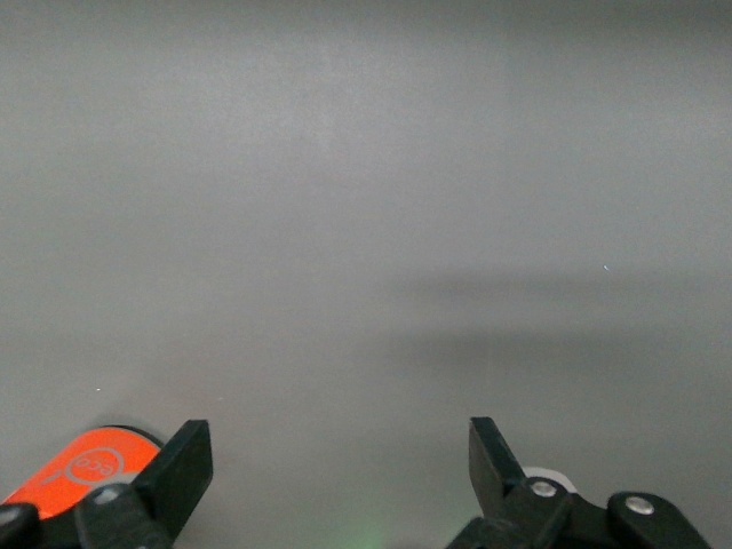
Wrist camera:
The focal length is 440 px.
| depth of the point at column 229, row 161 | 0.555 meters |
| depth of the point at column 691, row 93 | 0.500 meters |
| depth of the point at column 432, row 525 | 0.658 meters |
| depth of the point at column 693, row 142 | 0.512 meters |
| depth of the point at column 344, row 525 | 0.669 meters |
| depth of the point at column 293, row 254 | 0.577 meters |
